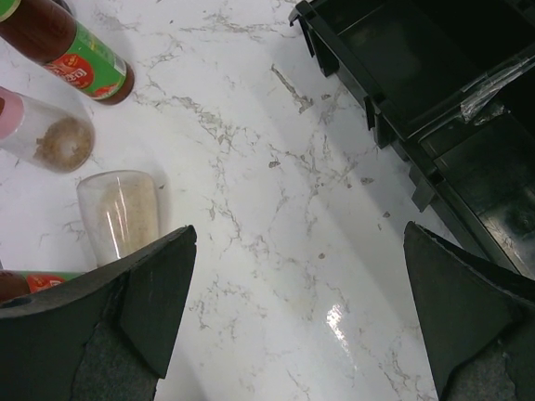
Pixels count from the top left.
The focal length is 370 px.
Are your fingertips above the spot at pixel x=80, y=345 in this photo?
Yes.
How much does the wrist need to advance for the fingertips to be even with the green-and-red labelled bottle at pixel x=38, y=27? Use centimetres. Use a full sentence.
Ignoring sideways offset, the green-and-red labelled bottle at pixel x=38, y=27 is ahead of the fingertips along the gripper's pointing direction by 20.3cm.
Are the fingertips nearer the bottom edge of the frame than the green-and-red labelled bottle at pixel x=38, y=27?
Yes.
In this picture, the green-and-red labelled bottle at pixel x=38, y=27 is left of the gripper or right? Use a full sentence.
The green-and-red labelled bottle at pixel x=38, y=27 is positioned to the gripper's left.
